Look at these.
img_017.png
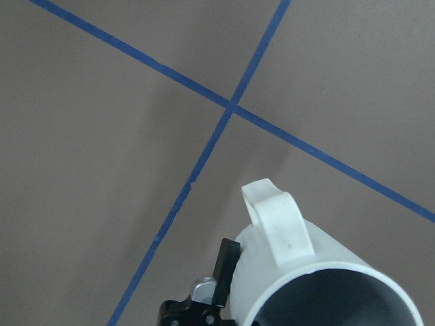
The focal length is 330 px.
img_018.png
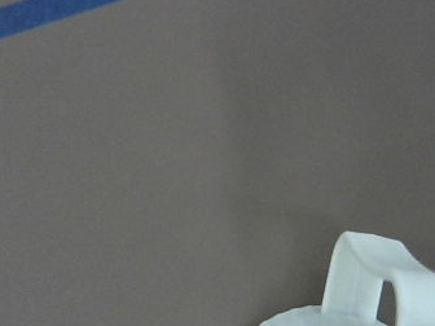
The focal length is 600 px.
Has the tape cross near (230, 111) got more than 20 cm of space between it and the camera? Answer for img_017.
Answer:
yep
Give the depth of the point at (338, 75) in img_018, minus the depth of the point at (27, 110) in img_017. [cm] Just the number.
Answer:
-16.9
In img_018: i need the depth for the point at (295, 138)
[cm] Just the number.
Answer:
20.9
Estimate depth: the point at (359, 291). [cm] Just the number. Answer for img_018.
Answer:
19.9
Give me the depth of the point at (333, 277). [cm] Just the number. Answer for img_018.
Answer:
20.1
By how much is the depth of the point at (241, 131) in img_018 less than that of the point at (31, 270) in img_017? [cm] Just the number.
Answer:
20.1
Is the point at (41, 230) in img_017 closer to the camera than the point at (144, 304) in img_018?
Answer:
nope
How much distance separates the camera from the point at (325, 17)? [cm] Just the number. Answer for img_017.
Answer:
36.5
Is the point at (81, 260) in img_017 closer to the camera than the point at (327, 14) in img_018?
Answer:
nope
